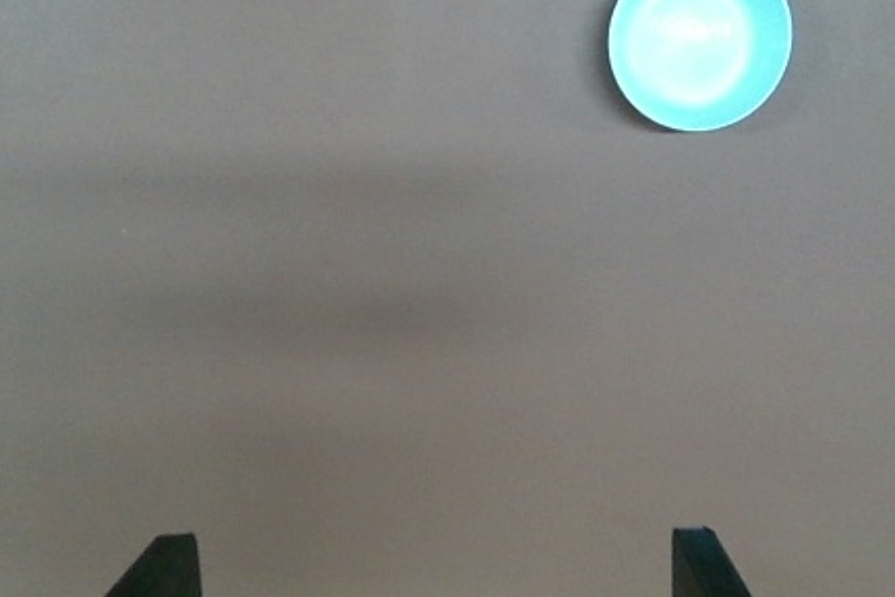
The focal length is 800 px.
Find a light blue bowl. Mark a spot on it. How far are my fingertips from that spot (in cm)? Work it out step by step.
Where the fingertips would meet: pixel (437, 544), depth ≈ 16.4 cm
Light blue bowl: pixel (703, 21), depth ≈ 56.3 cm
Ahead = object depth − fingertip depth = 56.3 − 16.4 = 39.9 cm
Right of the fingertips ≈ 16.1 cm
Down from the fingertips ≈ -22.2 cm
Distance = √(ahead² + right² + down²) = √(39.9² + 16.1² + (-22.2)²) = 48.4 cm
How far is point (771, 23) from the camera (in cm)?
54.8
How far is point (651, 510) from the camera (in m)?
0.653
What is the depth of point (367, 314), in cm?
63.0
